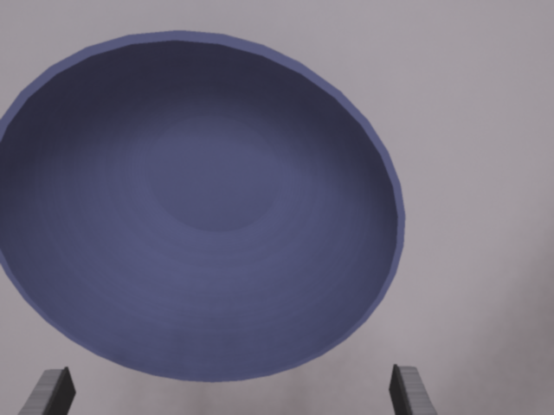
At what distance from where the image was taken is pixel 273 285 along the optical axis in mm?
263

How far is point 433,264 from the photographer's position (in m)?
0.285

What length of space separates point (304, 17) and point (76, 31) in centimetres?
10.3

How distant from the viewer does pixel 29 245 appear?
21.6 cm

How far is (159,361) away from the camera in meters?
0.243

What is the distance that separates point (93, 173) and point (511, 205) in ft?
0.729

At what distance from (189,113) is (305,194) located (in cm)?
7.2

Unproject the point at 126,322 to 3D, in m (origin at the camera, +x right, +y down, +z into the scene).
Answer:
(-0.078, 0.060, 0.248)

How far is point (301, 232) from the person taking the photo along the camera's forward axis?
257 mm

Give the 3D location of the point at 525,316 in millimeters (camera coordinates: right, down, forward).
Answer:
(159, 70, 306)

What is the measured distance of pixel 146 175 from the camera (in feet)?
0.817

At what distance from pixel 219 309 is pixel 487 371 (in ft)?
0.658

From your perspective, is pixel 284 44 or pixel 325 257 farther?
pixel 325 257

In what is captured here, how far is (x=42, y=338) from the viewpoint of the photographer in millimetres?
318

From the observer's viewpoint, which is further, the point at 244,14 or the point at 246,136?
the point at 246,136

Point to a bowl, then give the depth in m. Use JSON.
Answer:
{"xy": [196, 207], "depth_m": 0.259}

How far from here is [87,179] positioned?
23.4 cm

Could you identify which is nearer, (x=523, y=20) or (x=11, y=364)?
(x=523, y=20)
